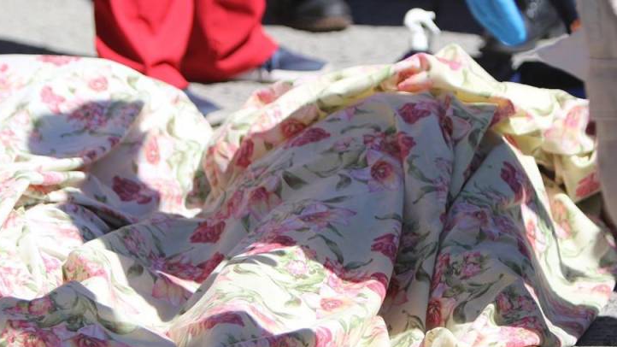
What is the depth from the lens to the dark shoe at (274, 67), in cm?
985.7
